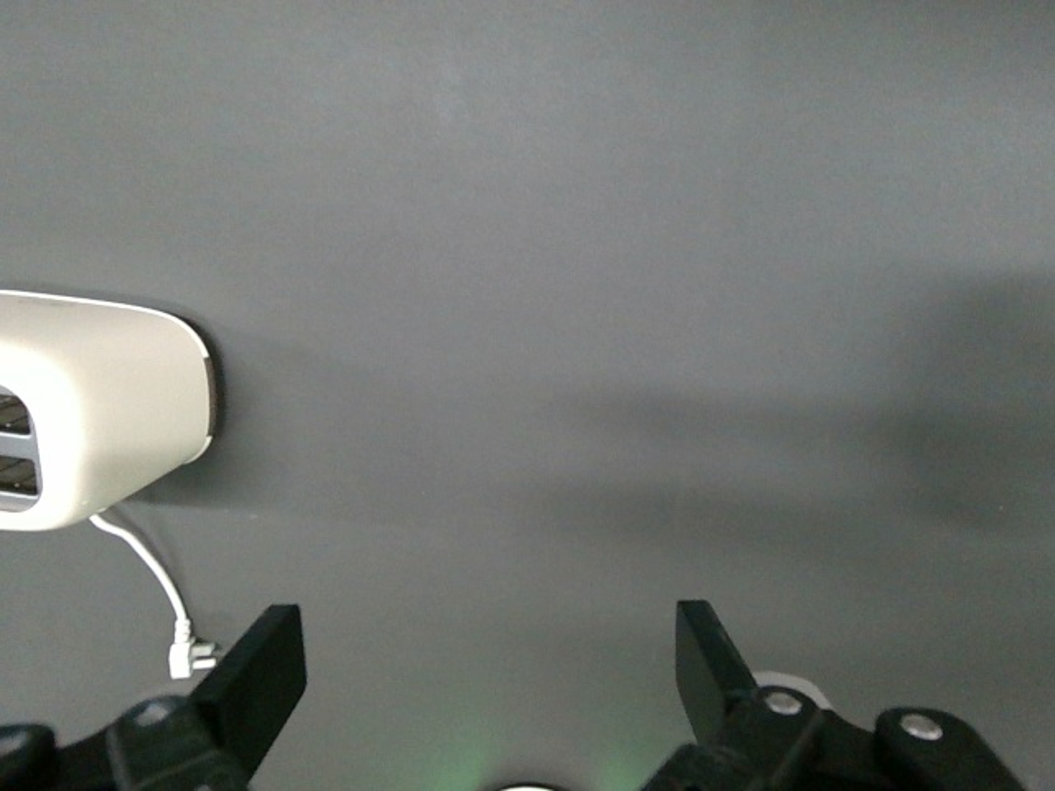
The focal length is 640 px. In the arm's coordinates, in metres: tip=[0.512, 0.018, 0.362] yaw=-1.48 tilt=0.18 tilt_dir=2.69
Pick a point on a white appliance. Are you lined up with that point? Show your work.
White appliance: pixel (101, 422)
Spot straight below the gripper: (562, 369)
Offset right in the picture ≈ -0.297 m
Offset up in the picture ≈ -0.009 m
Picture right, in the arm's axes = (cos(yaw), sin(yaw)) = (cos(-1.48), sin(-1.48)) = (0.091, -0.996)
Picture up, in the arm's axes = (-sin(yaw), cos(yaw)) = (0.996, 0.091)
Move = offset right * picture right + offset up * picture up = -0.297 * (0.091, -0.996) + (-0.009) * (0.996, 0.091) = (-0.036, 0.295) m
Goal = tip + move = (0.512, 0.018) + (-0.036, 0.295) = (0.476, 0.313) m
Distance to move = sqrt((-0.036)^2 + 0.295^2) = 0.297 m
Lined up (within 0.02 m)? 0.297 >= 0.02, so no
